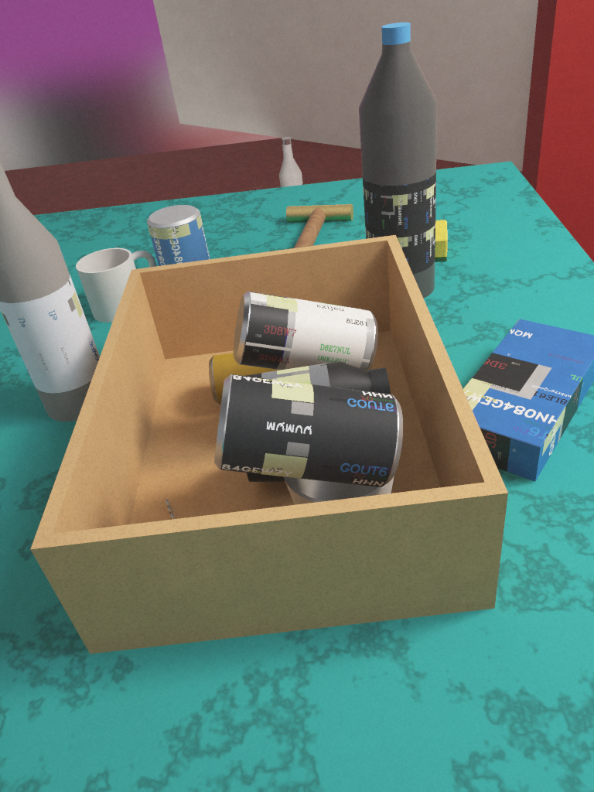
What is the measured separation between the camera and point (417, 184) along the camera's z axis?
736 mm

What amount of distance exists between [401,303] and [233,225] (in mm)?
539

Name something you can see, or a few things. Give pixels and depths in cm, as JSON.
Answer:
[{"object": "box", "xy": [530, 393], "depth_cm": 58.7}]

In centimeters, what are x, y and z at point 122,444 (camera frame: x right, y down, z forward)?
(-15.8, 4.4, 57.5)

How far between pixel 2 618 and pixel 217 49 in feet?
17.229

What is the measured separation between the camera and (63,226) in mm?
1206

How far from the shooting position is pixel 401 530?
16.04 inches

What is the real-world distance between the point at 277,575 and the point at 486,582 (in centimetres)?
14.7

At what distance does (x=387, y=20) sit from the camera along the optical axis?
3842 mm

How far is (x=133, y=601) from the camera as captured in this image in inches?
17.22

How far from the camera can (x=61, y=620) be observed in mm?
499

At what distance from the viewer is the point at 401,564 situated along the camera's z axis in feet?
1.404

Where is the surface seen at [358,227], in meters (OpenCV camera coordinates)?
(0.100, -0.276, 1.040)

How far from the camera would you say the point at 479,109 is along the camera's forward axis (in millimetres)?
3737

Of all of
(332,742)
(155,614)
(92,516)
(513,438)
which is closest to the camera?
(332,742)

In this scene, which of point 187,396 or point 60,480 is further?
point 187,396

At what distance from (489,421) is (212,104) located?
536.1 centimetres

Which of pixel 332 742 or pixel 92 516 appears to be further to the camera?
pixel 92 516
